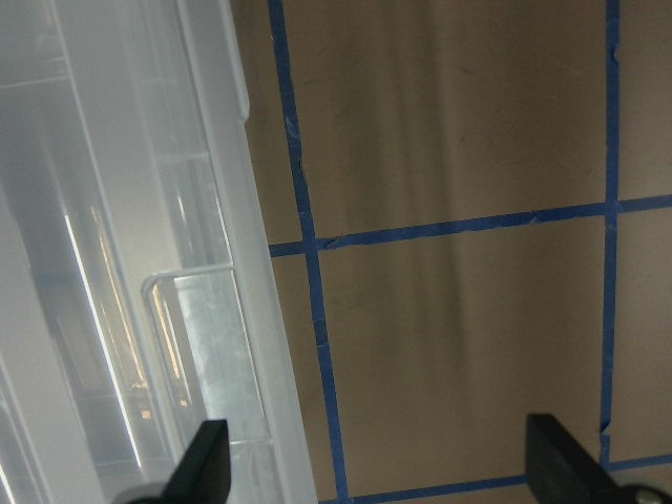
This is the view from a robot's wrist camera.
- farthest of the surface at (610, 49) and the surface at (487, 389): The surface at (487, 389)
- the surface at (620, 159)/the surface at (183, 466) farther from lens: The surface at (620, 159)
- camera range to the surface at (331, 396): 414 millimetres
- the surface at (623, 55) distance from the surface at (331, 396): 346 millimetres
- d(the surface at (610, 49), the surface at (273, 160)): 257 millimetres
